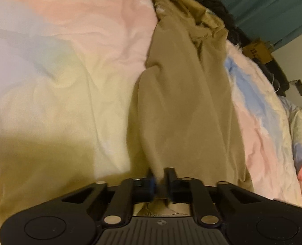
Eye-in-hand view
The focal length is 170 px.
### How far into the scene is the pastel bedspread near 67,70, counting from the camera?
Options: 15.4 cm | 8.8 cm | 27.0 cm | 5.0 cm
15.4 cm

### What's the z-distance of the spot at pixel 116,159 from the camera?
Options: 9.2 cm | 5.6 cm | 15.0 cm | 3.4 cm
15.0 cm

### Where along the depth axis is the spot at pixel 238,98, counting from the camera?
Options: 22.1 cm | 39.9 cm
39.9 cm

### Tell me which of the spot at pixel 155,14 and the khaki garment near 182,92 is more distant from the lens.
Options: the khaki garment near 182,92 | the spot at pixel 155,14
the spot at pixel 155,14

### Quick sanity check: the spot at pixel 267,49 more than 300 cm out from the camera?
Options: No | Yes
No

